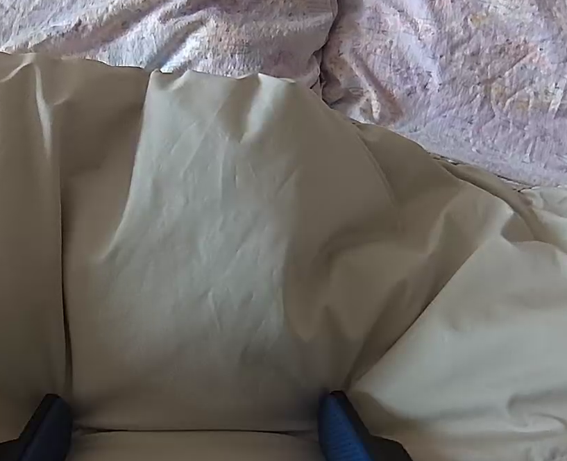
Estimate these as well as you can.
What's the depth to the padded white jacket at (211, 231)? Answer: I'd say 10.7 centimetres.
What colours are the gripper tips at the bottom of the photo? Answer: Blue and black
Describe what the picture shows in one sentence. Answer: A puffy beige padded item, perhaps a jacket, lies on crumpled pale lilac patterned fabric, with two blue and black gripper tips at the bottom edge.
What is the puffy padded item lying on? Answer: Crumpled patterned fabric
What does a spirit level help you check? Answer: Whether a surface is level or upright
